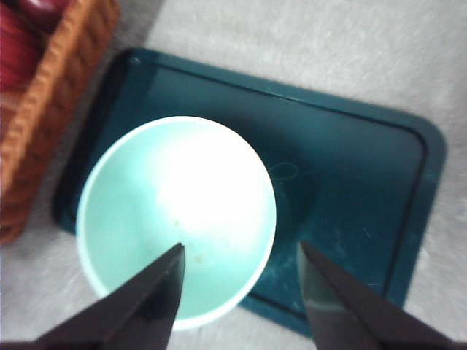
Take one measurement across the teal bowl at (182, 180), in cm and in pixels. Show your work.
Physical size ≈ 12.1 cm
Edges: (88, 178), (268, 257)
Size in pixels = √((268 - 88)² + (257 - 178)²) = 197 px
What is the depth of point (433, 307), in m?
0.208
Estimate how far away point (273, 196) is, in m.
0.180
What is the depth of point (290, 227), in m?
0.231
